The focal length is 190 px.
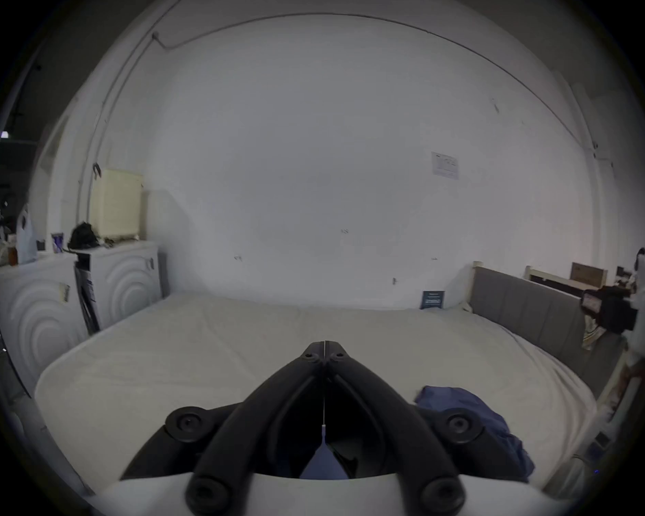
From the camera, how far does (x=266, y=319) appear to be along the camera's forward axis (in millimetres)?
898

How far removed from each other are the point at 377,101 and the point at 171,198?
1600 millimetres

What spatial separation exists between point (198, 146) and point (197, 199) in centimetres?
40.1

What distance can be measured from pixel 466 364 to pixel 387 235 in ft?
2.679

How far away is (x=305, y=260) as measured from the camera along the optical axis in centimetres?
115.0

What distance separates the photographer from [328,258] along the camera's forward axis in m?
1.147

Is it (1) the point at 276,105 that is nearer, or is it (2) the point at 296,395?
(2) the point at 296,395

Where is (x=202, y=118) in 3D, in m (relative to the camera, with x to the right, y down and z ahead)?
(-0.885, -1.035, 1.016)

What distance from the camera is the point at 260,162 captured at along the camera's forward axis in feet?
3.519

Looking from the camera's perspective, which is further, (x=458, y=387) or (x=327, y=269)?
(x=327, y=269)

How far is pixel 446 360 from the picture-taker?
0.585 m

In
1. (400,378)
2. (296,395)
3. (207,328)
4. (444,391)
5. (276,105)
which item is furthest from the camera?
(276,105)

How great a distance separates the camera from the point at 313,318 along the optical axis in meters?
0.969

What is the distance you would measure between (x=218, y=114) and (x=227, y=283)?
1.215m

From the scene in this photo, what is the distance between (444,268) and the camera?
1.151 meters

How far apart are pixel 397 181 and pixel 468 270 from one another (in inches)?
32.51

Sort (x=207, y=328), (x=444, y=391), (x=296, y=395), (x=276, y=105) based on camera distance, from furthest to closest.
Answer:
(x=276, y=105)
(x=207, y=328)
(x=444, y=391)
(x=296, y=395)

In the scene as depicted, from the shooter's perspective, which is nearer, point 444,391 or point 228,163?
point 444,391

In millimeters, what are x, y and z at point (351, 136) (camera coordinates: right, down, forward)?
(179, -751, 1042)

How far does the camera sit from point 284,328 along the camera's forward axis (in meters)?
0.832

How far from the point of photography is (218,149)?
1.058 meters

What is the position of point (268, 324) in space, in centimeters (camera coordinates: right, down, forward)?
(-25.4, 31.1, 85.5)

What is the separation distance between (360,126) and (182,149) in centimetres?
127.2
